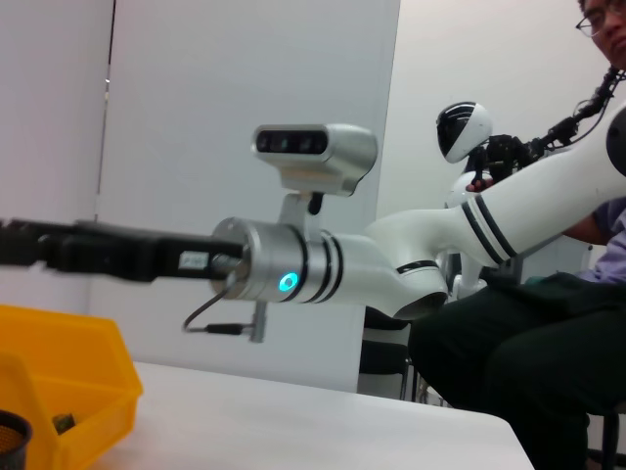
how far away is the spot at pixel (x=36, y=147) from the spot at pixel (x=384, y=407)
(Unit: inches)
21 inches.
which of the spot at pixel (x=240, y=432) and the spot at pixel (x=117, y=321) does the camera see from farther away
The spot at pixel (x=117, y=321).
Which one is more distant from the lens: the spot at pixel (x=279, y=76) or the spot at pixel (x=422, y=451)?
The spot at pixel (x=279, y=76).
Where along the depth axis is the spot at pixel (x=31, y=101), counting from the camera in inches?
27 inches.
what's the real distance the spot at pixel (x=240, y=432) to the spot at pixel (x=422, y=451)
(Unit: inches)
8 inches.
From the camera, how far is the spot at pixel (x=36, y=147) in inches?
28 inches.
